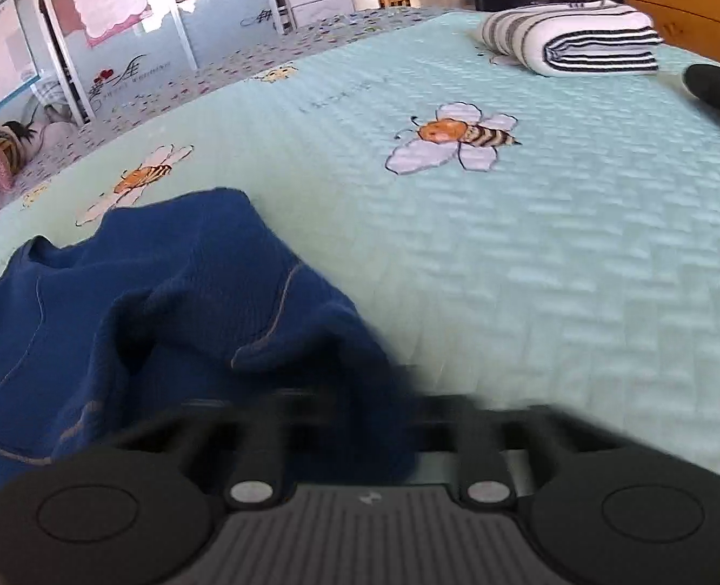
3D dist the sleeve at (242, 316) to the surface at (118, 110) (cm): 137.2
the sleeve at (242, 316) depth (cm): 16.3
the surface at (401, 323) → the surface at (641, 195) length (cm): 17.4
